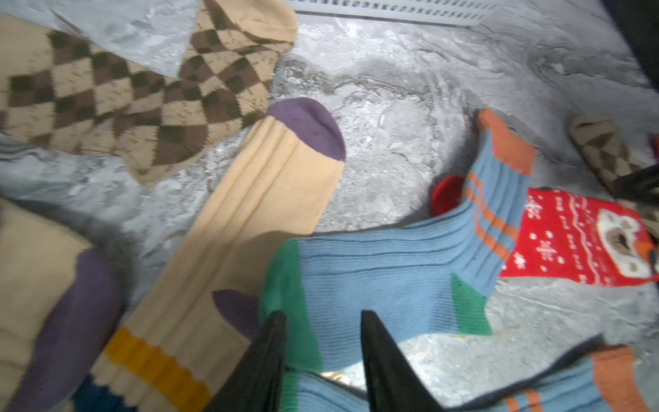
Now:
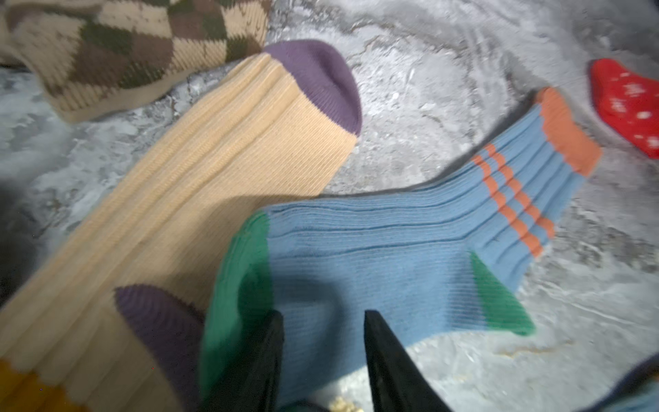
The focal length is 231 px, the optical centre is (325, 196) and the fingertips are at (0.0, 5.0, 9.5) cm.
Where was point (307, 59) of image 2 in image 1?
[300, 112]
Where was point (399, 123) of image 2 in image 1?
[372, 161]
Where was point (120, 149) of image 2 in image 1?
[172, 200]
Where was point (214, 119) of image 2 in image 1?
[245, 172]
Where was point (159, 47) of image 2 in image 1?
[200, 132]
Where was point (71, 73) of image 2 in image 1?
[153, 161]
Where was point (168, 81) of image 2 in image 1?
[204, 151]
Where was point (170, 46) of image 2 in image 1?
[206, 130]
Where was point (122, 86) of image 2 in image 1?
[178, 161]
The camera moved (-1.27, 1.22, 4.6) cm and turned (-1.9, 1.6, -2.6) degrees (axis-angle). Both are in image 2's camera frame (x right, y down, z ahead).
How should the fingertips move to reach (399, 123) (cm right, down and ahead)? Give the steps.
Same point in image 1: (372, 161)
Lens distortion: small
With the camera's turn undone = (372, 161) rotated by (1.9, -1.6, 2.6) degrees = (367, 155)
Parallax in x = 367 - 399 = -32 px
Pixels from centre = 367 - 325 = 42 px
Depth = (focal length * move right - pixels from centre * move ahead) / parallax = (231 * (-1.27) - 42 * 4.6) / (-32) = (-293.37 - 193.2) / (-32) = -486.57 / (-32) = 15.2 cm
Right of the camera ≈ 4.9 cm
Down from the camera ≈ -4.5 cm
From the fingertips = (right, down, depth) - fingertips = (4.9, -4.5, 15.2) - (0.0, 5.0, 9.5) = (4.9, -9.5, 5.7) cm
Between the fingers? no
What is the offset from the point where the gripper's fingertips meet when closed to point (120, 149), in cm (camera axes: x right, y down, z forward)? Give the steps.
Same point in image 1: (172, 200)
Lens distortion: small
With the camera's turn undone = (172, 200) rotated by (1.9, -1.6, 2.6) degrees = (163, 185)
Parallax in x = 163 - 120 = 43 px
Pixels from centre = 163 - 325 = -162 px
Depth = (focal length * move right - pixels from centre * move ahead) / parallax = (231 * (-1.27) - (-162) * 4.6) / 43 = (-293.37 - (-745.2)) / 43 = 451.83 / 43 = 10.5 cm
Right of the camera ≈ -9.4 cm
Down from the camera ≈ -2.0 cm
From the fingertips = (right, down, depth) - fingertips = (-9.4, -2.0, 10.5) - (0.0, 5.0, 9.5) = (-9.4, -7.0, 1.0) cm
Between the fingers? no
